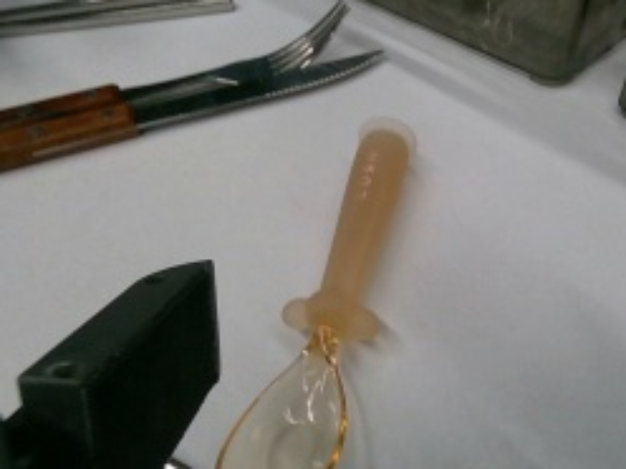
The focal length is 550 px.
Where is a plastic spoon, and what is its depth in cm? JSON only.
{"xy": [278, 455], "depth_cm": 13.3}
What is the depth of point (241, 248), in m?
0.178
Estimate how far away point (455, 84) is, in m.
0.228
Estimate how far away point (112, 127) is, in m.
0.215
